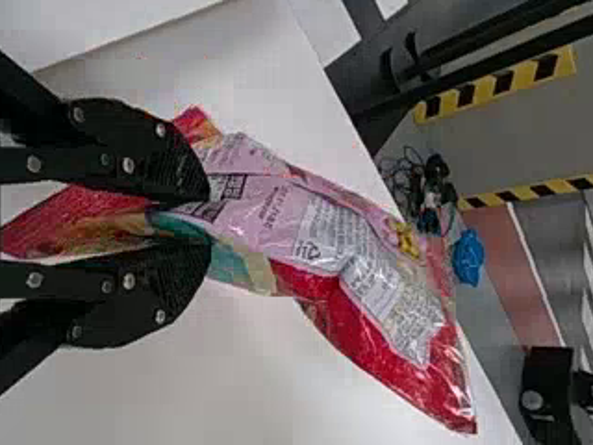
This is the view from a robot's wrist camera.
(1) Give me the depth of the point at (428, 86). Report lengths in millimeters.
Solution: That's 1293 millimeters.
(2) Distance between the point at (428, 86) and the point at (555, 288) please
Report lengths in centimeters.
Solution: 342.7 centimeters
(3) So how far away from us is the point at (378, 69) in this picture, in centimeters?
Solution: The point at (378, 69) sits about 200.2 centimeters away.
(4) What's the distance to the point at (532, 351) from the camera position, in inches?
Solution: That's 112.3 inches.
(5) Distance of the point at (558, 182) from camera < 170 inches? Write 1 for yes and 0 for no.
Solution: 1
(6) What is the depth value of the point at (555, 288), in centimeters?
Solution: The camera is 374.5 centimeters from the point at (555, 288).
